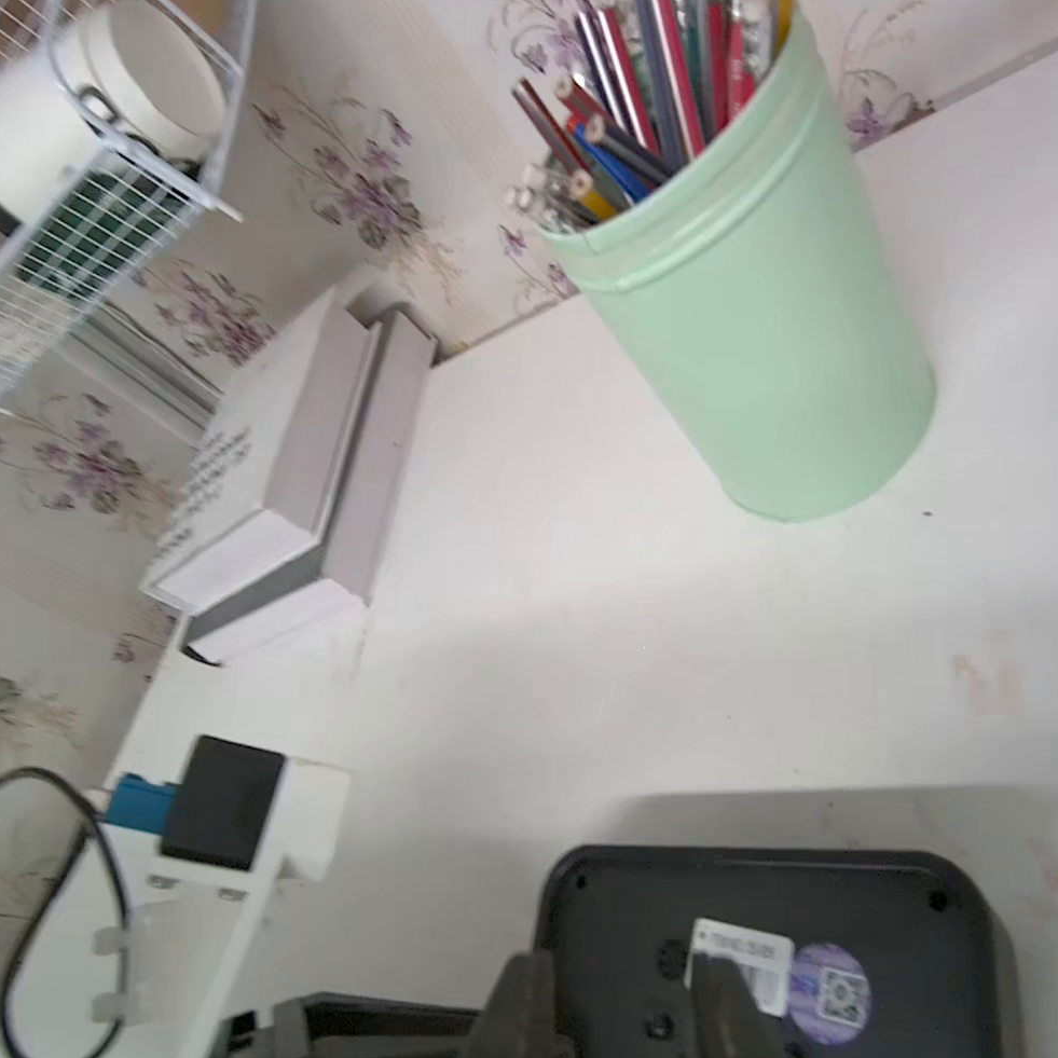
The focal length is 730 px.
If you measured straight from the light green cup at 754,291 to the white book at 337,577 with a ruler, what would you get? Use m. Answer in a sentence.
Measured in 3D, the distance from the light green cup at 754,291 to the white book at 337,577 is 0.350 m.
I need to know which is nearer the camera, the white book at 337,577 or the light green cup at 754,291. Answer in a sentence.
Depth-wise, of the white book at 337,577 and the light green cup at 754,291, the nearer is the light green cup.
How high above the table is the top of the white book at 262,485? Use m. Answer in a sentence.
Measured up from the table, the highest point of the white book at 262,485 is at 0.089 m.
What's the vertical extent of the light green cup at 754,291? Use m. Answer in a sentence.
The light green cup at 754,291 rises 0.150 m from the table.
